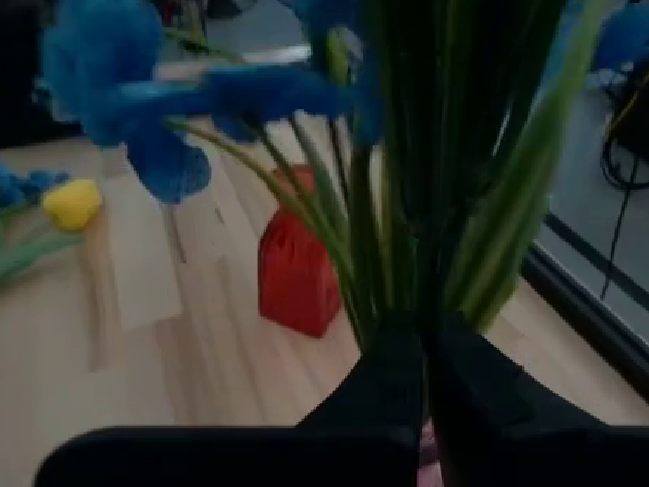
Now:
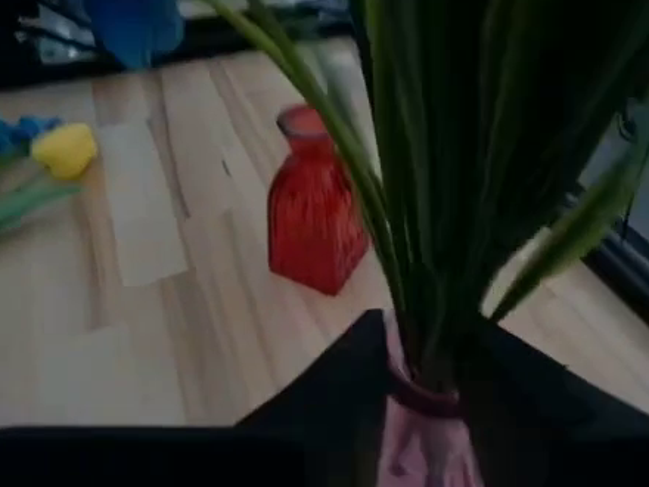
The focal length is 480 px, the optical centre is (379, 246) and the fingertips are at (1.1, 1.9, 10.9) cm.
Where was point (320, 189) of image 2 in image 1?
[306, 237]
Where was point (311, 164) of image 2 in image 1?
[298, 216]
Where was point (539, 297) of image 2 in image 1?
[507, 334]
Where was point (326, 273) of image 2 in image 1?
[311, 316]
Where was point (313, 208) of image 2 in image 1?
[299, 255]
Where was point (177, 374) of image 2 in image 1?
[171, 411]
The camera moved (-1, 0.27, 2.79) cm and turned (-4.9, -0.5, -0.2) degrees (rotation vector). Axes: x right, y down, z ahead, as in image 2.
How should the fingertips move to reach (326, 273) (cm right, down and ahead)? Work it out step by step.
Match in image 1: (311, 316)
Lens distortion: small
With the camera's turn undone = (311, 316) rotated by (4.9, 0.5, 0.2) degrees = (316, 274)
Disparity in x = 316 - 326 = -10 px
Pixels from centre = 316 - 379 = -63 px
Depth = (focal length * move right - pixels from centre * move ahead) / disparity = (480 * (-1) - (-63) * 2.79) / (-10) = (-480 - (-175.77)) / (-10) = -304.23 / (-10) = 30.4 cm
Right of the camera = (x - centre x) * depth / focal length = (326 - 379) * 30.4 / 480 = -3.4 cm
Down from the camera = (y - centre y) * depth / focal length = (273 - 246) * 30.4 / 480 = 1.7 cm
Offset = (right, down, depth) - fingertips = (-3.4, 1.7, 30.4) - (1.1, 1.9, 10.9) = (-4.5, -0.2, 19.5) cm
Between the fingers? no
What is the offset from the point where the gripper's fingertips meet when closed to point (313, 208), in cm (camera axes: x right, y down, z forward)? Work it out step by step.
Match in image 1: (299, 255)
Lens distortion: small
With the camera's turn undone = (299, 255) rotated by (4.9, 0.5, 0.2) degrees = (303, 214)
Disparity in x = 303 - 313 = -10 px
Pixels from centre = 303 - 379 = -76 px
Depth = (focal length * move right - pixels from centre * move ahead) / disparity = (480 * (-1) - (-76) * 2.79) / (-10) = (-480 - (-212.04)) / (-10) = -267.96 / (-10) = 26.8 cm
Right of the camera = (x - centre x) * depth / focal length = (313 - 379) * 26.8 / 480 = -3.7 cm
Down from the camera = (y - centre y) * depth / focal length = (208 - 246) * 26.8 / 480 = -2.1 cm
Offset = (right, down, depth) - fingertips = (-3.7, -2.1, 26.8) - (1.1, 1.9, 10.9) = (-4.8, -4.0, 15.9) cm
Between the fingers? no
